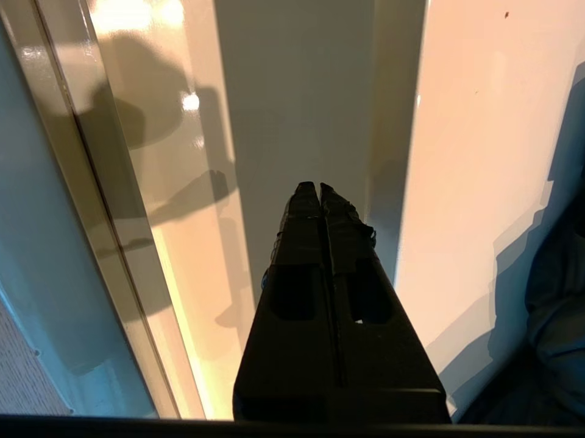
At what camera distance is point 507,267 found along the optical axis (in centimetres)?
14.9

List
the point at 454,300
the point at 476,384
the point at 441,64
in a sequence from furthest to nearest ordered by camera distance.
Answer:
the point at 476,384
the point at 454,300
the point at 441,64

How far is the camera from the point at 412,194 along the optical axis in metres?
0.11

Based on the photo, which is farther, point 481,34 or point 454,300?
point 454,300

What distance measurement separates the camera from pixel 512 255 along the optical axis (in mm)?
146

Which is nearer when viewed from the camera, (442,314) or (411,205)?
(411,205)

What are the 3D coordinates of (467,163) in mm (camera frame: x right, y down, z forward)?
(49, -16, 112)

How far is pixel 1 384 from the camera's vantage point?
541 millimetres

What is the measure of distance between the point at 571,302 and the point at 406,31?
0.11 meters

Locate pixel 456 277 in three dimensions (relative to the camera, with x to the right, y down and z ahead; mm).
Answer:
(56, 20, 137)

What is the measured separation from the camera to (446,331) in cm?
15.2

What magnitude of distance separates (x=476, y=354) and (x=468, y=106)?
0.388ft

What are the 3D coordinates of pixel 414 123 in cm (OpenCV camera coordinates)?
(3.0, -2.4, 9.7)

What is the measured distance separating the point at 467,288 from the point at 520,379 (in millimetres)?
70

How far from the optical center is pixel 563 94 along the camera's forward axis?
0.12 meters

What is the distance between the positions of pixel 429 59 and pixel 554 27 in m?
0.04

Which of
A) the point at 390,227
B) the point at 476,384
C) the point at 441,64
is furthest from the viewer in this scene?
the point at 476,384

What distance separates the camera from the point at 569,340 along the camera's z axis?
133 millimetres

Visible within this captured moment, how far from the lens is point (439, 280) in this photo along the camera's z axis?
0.13 m

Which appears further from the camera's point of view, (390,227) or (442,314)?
(442,314)

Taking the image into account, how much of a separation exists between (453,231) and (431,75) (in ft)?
0.17

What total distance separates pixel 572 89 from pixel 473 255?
0.06 meters

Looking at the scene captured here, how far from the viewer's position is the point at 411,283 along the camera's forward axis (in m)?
0.13
